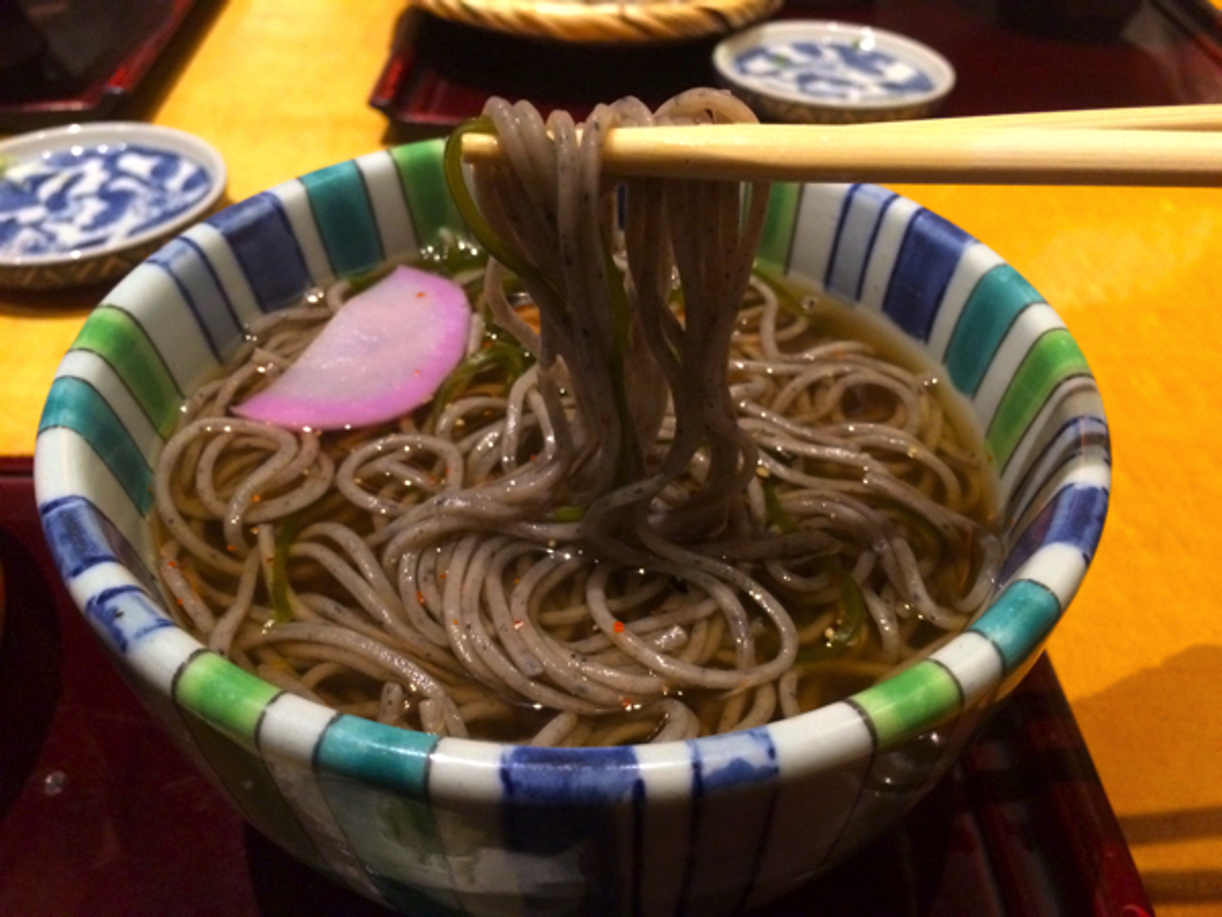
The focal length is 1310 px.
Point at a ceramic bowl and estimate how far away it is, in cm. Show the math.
Pixel: (831, 72)
Endpoints: (713, 64), (954, 82)
Size in the image = sqrt((954 - 713)^2 + (82 - 64)^2) = 242 px
True size ≈ 9.3 cm
Depth = focal length * true size / size in the image = 1310 * 9.3 / 242 = 50.3 cm
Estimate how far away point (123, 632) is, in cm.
20.5
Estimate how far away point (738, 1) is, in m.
0.48
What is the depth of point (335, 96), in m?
0.50
